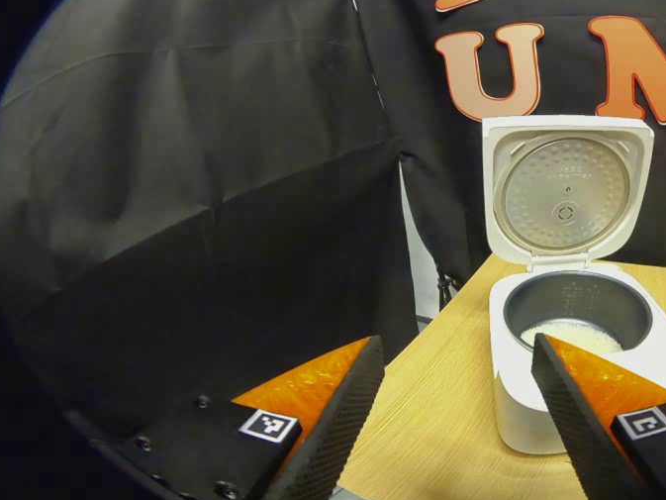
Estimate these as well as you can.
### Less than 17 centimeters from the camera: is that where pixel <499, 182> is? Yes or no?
no

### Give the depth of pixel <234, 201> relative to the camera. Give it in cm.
64.1 centimeters

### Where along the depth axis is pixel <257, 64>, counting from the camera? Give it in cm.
62.8 centimeters

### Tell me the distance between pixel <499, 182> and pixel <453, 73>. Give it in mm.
592 millimeters

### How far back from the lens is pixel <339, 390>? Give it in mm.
104 millimeters

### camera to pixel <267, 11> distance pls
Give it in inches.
23.9 inches

